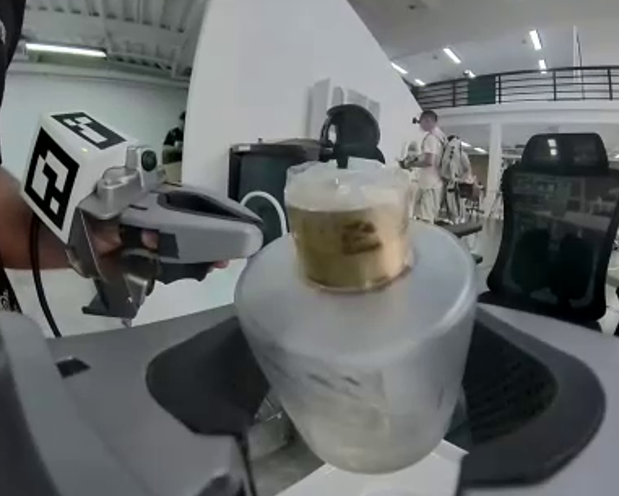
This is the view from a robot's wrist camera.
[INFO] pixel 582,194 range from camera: 0.549 meters
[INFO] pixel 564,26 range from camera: 2.090 meters
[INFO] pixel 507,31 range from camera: 3.113 meters
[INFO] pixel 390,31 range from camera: 4.841 meters
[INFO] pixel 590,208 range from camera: 0.530 meters
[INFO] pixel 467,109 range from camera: 4.470 meters
